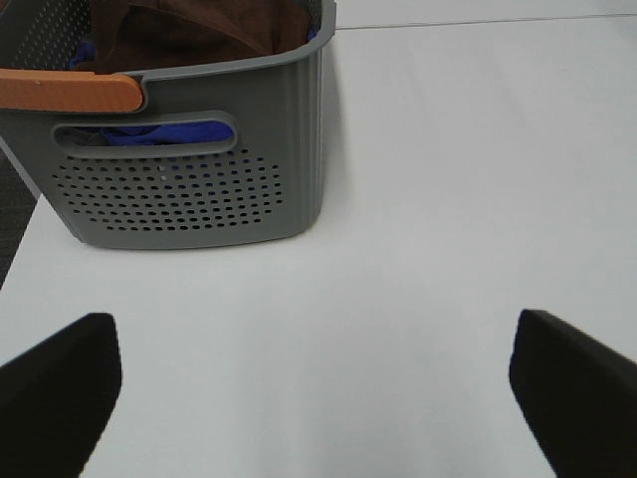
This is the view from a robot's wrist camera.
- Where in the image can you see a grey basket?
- (x=188, y=188)
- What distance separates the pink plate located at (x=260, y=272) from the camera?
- I can't tell, because I don't see any pink plate.
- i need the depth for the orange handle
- 29.5 centimeters
